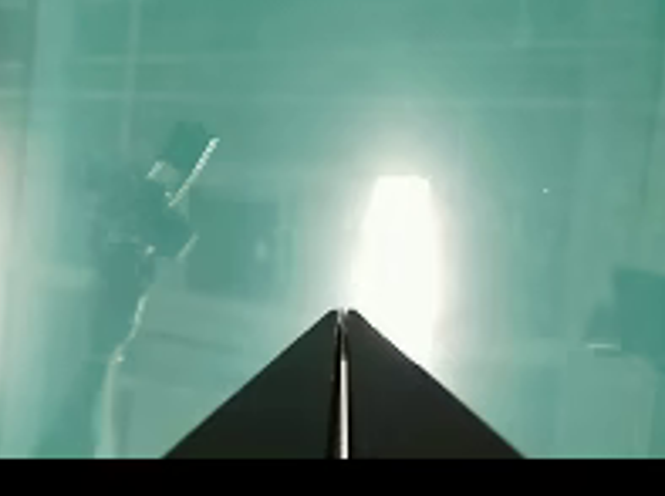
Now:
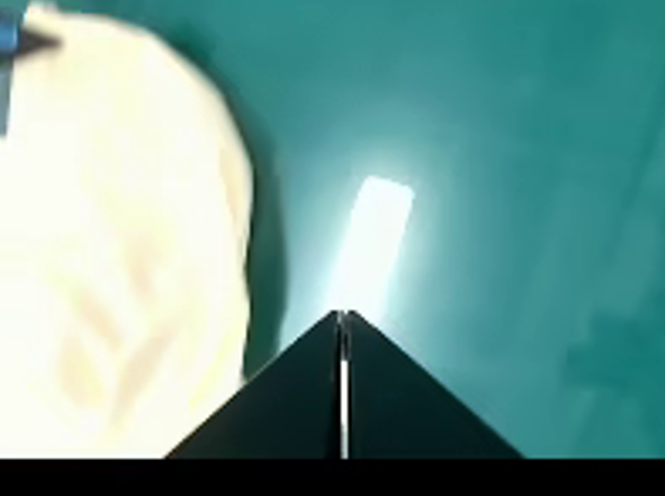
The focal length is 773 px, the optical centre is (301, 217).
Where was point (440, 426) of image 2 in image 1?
on the gripper
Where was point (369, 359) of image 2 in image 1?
on the gripper
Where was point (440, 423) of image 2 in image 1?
on the gripper
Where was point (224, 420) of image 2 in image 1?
on the gripper
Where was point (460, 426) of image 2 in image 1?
on the gripper
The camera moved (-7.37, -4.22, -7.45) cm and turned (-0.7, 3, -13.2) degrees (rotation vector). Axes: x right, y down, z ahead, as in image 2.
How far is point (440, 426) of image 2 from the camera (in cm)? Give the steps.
Match in image 1: it moves with the camera, so can't triangulate
Depth ≈ 11.3 cm
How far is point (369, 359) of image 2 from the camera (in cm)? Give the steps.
Match in image 1: it moves with the camera, so can't triangulate
Depth ≈ 14.0 cm
